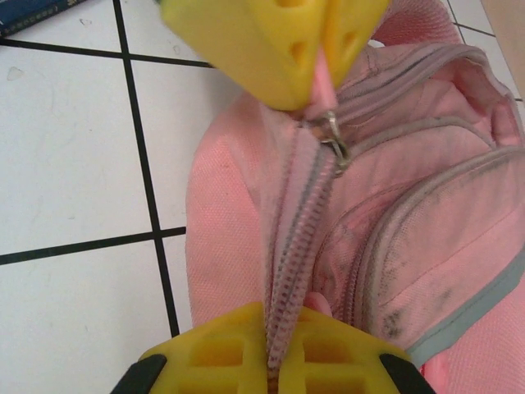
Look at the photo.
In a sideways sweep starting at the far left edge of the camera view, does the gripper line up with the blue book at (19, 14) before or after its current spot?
before

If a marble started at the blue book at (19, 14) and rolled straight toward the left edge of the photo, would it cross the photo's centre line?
no

